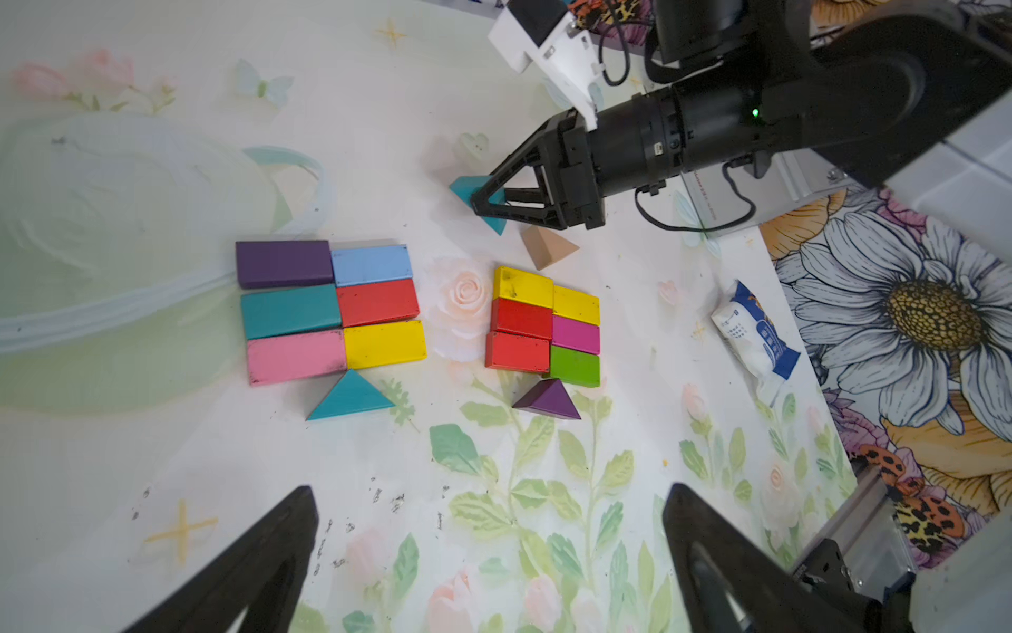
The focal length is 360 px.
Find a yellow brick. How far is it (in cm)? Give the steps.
Pixel: (388, 344)
Endpoints: (345, 349), (423, 339)
Apparent size = √((423 - 345)² + (349 - 339)²) = 79 px
Real size ≈ 5.8 cm
Distance from the camera = focal length × real size / apparent size = 360 × 5.8 / 79 = 26.4 cm
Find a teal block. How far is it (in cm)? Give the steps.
Pixel: (279, 313)
Endpoints: (287, 290), (293, 333)
Apparent size = √((293 - 287)² + (333 - 290)²) = 43 px
Real size ≈ 2.9 cm
Distance from the camera = focal length × real size / apparent size = 360 × 2.9 / 43 = 24.3 cm
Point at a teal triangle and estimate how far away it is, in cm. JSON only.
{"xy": [353, 396], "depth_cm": 24.2}
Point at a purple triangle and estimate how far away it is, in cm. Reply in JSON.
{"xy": [546, 399], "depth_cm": 30.8}
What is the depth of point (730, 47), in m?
0.209
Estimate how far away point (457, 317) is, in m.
0.322
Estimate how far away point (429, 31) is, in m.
0.395
